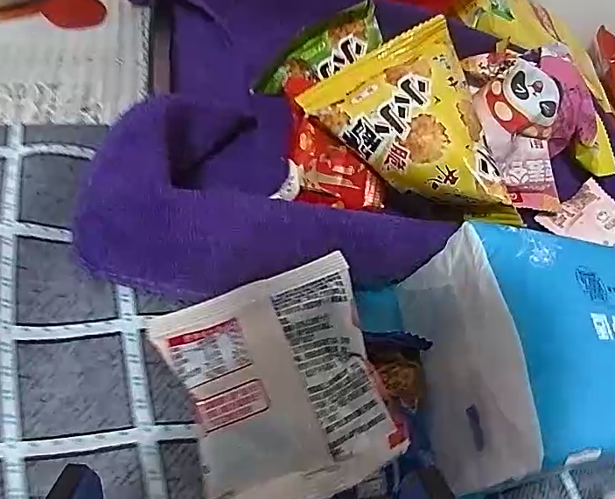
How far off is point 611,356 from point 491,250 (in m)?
0.06

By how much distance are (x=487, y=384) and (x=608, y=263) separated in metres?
0.08

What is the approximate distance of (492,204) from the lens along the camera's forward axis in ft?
0.61

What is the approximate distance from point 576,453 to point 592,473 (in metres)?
0.09

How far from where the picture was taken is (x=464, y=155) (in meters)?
0.19

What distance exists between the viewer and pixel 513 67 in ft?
0.82

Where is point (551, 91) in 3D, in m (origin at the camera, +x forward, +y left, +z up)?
(0.258, -0.130, 0.088)

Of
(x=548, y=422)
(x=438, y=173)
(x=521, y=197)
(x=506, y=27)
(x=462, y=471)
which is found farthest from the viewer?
(x=506, y=27)

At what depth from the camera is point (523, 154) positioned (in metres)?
0.26

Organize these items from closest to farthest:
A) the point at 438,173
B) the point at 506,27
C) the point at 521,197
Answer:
the point at 438,173, the point at 521,197, the point at 506,27

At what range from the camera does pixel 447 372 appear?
0.18 m

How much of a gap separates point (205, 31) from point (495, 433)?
238 millimetres

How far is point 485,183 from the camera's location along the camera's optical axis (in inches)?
7.21

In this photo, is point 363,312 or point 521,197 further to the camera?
point 521,197

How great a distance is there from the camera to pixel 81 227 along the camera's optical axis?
17.6 centimetres

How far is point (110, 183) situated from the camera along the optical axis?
6.60 inches

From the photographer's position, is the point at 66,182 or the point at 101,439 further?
the point at 66,182

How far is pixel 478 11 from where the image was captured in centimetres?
37.8

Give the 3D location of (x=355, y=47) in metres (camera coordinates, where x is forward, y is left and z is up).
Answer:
(0.231, -0.023, 0.092)

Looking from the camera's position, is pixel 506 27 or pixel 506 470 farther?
pixel 506 27

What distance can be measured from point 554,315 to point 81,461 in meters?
0.16

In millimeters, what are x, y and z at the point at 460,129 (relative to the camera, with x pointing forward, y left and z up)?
(189, -56, 45)
